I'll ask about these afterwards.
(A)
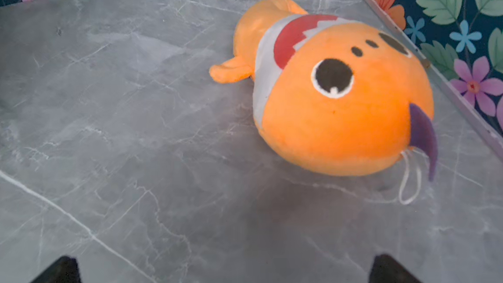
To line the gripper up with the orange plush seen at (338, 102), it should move 69 mm to the right and 12 mm up.
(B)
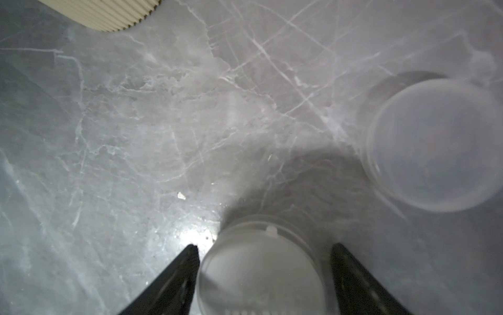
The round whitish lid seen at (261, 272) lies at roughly 75 mm from the camera.
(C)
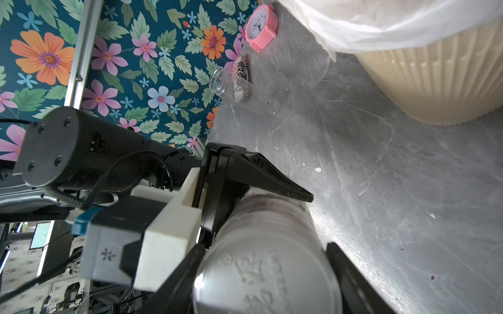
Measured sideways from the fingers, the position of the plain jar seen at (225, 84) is 72 mm to the left.
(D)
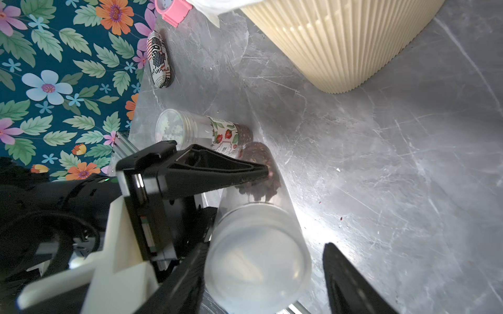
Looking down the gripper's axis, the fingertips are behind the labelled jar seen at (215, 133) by 193 mm.
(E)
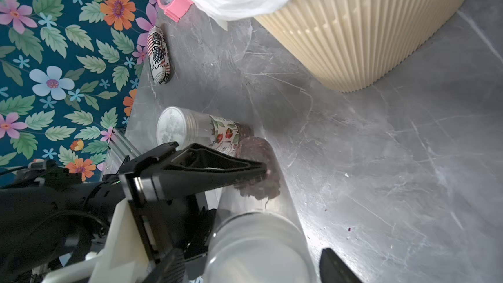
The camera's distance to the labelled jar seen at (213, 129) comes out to 290 mm.
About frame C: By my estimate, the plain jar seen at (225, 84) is 363 mm from the camera.
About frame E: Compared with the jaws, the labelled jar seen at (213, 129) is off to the left.
